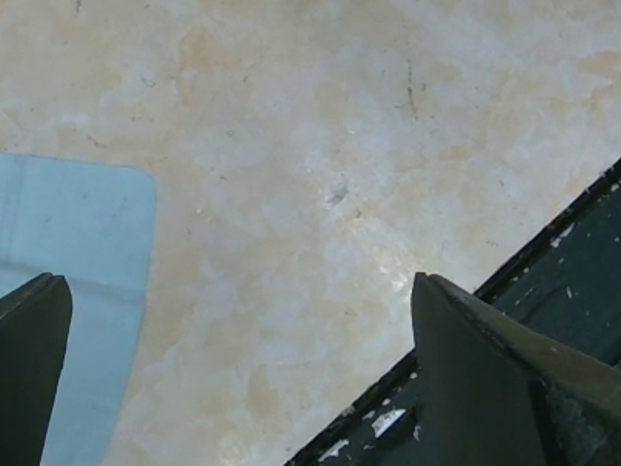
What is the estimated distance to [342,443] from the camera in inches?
12.05

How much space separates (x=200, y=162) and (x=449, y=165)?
0.125 metres

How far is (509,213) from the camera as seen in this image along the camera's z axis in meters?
0.345

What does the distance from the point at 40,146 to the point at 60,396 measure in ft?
0.372

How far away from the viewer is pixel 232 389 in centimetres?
30.0

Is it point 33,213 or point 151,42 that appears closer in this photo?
point 33,213

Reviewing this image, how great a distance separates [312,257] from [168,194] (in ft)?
0.244

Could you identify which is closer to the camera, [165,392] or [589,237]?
[165,392]

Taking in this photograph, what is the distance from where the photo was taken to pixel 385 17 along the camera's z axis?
347 mm

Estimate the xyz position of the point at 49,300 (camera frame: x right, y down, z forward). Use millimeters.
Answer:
(-53, 14, 131)

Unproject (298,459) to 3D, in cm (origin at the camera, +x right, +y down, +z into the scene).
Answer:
(-0.6, 10.1, 30.2)

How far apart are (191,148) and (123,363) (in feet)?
0.342

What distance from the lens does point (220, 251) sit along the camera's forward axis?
30.9 cm

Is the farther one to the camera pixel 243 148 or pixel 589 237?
pixel 589 237

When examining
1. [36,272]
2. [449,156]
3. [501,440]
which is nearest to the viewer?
[501,440]

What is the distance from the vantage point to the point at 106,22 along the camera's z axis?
1.027 ft

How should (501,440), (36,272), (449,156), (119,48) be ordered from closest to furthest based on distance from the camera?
(501,440) < (36,272) < (119,48) < (449,156)

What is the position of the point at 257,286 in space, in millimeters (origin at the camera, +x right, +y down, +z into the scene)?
(-25, 25, 310)

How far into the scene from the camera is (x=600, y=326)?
0.343 metres

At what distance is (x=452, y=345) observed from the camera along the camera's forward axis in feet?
0.413

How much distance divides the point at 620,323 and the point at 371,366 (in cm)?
12.8

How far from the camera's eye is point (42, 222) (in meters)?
0.291

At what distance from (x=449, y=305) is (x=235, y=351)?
18.9cm
